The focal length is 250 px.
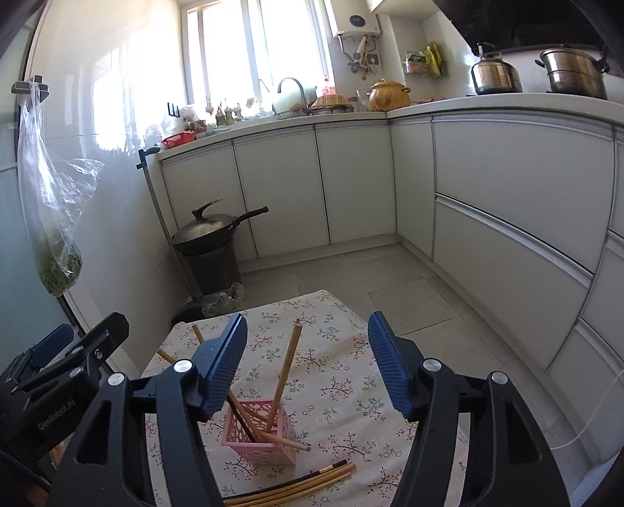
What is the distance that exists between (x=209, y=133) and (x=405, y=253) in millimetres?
1480

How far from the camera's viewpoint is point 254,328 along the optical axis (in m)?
0.545

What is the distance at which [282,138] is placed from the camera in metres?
1.078

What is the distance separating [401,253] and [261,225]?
0.779 metres

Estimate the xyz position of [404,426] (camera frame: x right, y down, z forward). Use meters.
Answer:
(0.144, 0.264, 0.288)

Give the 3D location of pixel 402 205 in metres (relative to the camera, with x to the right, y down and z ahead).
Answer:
(0.480, -0.255, 1.221)

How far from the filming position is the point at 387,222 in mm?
1349

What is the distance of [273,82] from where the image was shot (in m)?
1.468

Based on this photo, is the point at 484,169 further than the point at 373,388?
Yes

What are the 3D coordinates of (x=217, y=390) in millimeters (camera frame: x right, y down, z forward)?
(-35, 51, 76)

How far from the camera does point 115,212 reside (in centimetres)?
64.2

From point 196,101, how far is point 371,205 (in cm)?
149.3

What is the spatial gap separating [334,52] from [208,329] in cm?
185.6

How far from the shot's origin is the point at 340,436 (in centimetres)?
29.4

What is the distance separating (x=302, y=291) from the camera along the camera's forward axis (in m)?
1.136

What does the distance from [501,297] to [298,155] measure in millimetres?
1047

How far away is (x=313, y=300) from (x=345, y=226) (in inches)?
30.61

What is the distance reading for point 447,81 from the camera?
1.102 meters

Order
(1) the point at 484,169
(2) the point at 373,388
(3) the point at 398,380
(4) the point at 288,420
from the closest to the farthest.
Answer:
(3) the point at 398,380 < (4) the point at 288,420 < (2) the point at 373,388 < (1) the point at 484,169

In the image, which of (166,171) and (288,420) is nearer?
(288,420)

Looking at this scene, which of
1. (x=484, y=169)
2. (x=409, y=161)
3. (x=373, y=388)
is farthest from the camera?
(x=409, y=161)

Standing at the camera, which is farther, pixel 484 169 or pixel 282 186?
pixel 282 186

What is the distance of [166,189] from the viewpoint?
107.4 cm
